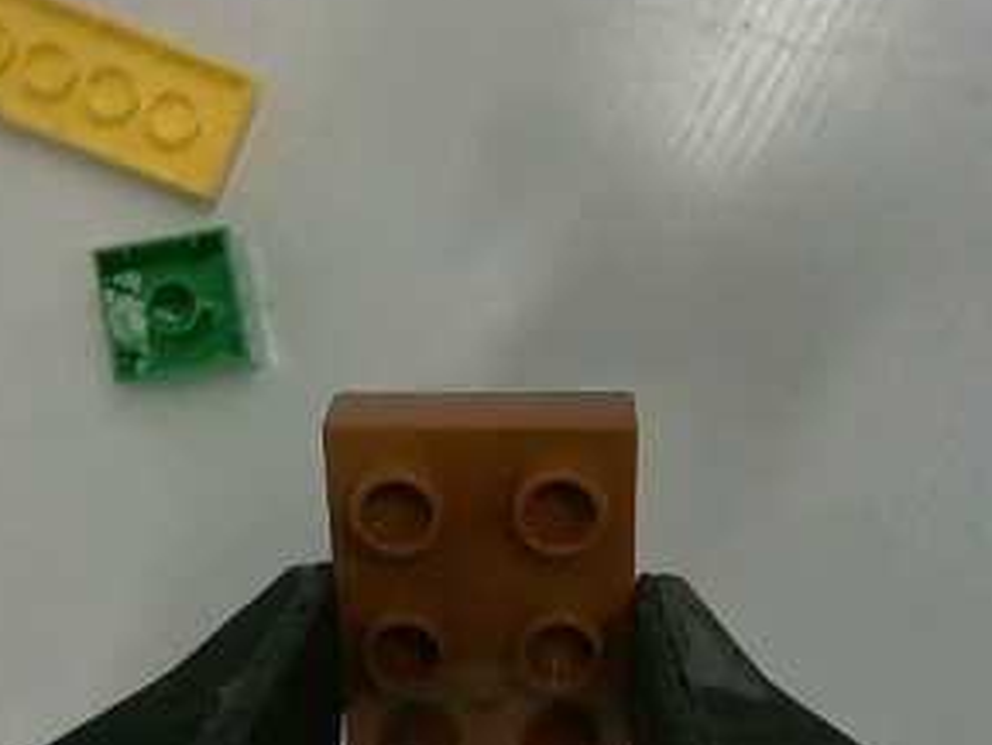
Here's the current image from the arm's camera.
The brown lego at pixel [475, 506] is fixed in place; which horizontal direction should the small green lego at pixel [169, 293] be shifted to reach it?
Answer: Right
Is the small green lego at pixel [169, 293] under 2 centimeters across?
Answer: Nope
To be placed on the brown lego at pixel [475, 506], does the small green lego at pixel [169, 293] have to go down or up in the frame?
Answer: Down
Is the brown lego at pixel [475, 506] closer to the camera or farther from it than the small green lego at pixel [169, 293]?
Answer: Closer
